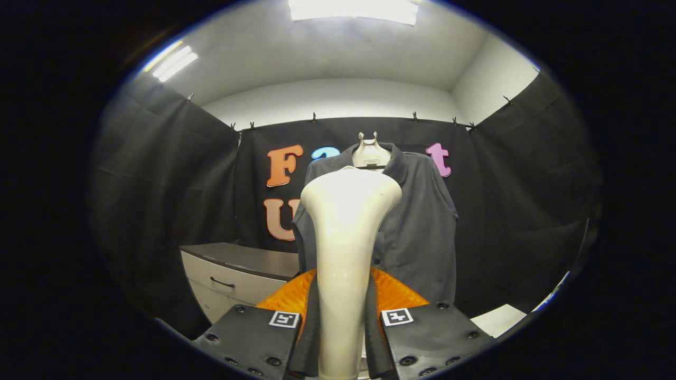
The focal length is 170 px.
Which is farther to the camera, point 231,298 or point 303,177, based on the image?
point 303,177

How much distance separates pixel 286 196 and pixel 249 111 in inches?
66.08

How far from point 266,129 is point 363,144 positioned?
1.153 m

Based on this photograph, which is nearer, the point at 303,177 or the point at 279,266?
the point at 279,266

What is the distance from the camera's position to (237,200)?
1189mm

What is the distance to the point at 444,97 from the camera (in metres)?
1.735

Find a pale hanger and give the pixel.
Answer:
(371, 153)

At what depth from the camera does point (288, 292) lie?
0.094 meters

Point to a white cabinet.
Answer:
[233,274]

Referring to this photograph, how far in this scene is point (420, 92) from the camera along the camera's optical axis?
1.766 meters

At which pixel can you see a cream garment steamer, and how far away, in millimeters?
(346, 231), 124 millimeters

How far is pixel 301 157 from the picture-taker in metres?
1.213

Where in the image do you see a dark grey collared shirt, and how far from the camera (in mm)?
(417,221), 429 mm

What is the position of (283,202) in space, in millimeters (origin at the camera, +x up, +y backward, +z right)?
(-47, -1167, -407)

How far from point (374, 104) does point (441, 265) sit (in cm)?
199.3

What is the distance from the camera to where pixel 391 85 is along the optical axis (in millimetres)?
1802

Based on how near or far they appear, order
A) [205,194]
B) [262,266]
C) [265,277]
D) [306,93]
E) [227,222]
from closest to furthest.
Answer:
[265,277]
[262,266]
[205,194]
[227,222]
[306,93]

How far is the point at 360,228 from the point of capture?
127mm

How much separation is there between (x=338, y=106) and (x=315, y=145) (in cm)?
92.5

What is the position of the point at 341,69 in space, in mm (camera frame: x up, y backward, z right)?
(1972, -1707, 2)

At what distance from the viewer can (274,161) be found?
1.226 metres
